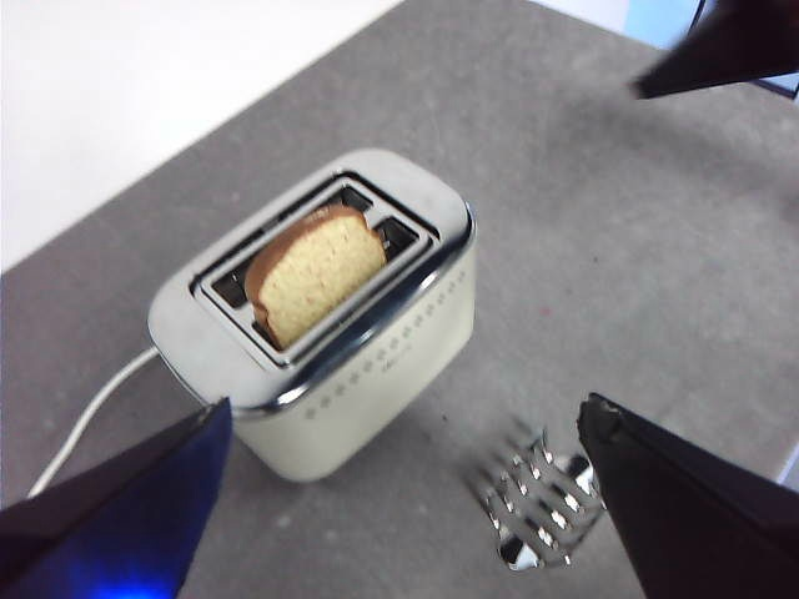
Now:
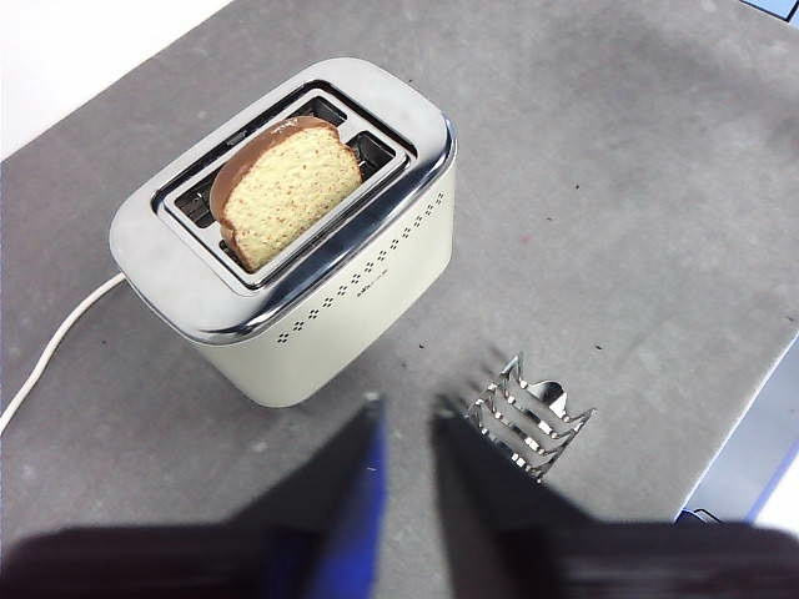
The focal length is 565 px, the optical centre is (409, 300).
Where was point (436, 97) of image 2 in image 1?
[455, 177]
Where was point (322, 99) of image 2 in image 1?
[351, 187]
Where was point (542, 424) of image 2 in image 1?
[569, 500]
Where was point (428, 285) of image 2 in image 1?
[451, 357]
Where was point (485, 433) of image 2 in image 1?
[511, 509]
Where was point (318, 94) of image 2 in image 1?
[347, 183]
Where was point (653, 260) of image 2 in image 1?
[674, 331]
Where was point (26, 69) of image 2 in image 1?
[75, 158]
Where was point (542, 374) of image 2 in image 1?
[567, 447]
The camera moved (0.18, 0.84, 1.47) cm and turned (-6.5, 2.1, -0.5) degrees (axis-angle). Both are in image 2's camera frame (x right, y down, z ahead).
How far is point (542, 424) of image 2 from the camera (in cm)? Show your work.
Same point in image 1: (569, 500)
Lens distortion: small
With the camera's turn undone = (569, 500) rotated by (6.5, -2.1, 0.5) degrees = (541, 430)
Disparity in y = 430 - 424 = 6 px, too small to triangulate
Estimated depth ~ 50.1 cm
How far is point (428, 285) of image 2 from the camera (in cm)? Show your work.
Same point in image 1: (451, 357)
Lens distortion: small
With the camera's turn undone = (451, 357) rotated by (6.5, -2.1, 0.5) degrees = (430, 293)
Disparity in y = 293 - 285 = 8 px, too small to triangulate
Estimated depth ~ 54.7 cm
